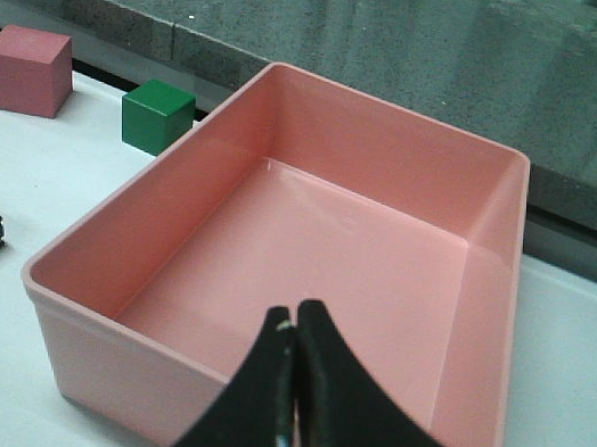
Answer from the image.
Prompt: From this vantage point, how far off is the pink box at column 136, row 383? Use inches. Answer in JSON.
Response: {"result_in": 10.9}

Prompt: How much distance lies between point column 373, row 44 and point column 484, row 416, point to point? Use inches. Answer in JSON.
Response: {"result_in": 17.2}

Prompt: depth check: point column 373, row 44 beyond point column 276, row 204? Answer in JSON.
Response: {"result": true}

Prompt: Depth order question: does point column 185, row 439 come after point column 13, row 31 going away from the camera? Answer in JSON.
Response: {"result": false}

